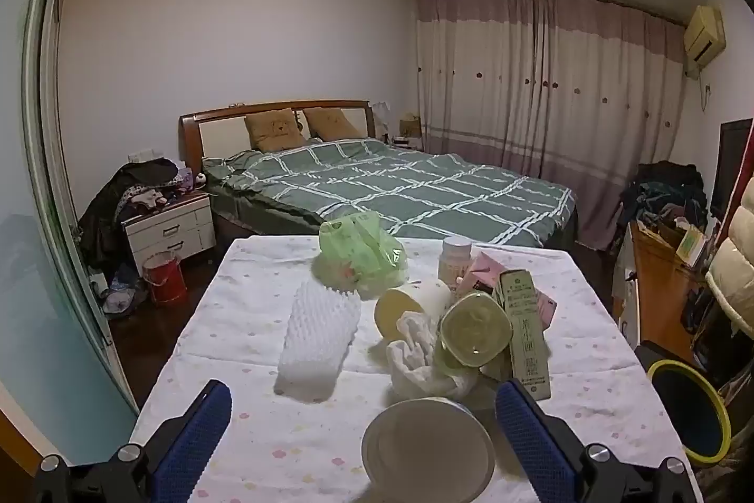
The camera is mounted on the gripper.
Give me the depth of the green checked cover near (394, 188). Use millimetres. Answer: That's 1614 millimetres.
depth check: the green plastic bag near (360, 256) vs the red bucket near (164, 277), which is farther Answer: The red bucket lies farther out.
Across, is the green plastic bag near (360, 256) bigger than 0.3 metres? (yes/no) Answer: No
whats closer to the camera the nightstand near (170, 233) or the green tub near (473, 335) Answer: The green tub is nearer.
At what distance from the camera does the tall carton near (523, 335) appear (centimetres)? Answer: Somewhere near 25.0 centimetres.
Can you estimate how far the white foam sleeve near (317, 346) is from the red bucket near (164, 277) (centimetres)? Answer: Estimated: 166.3 centimetres.
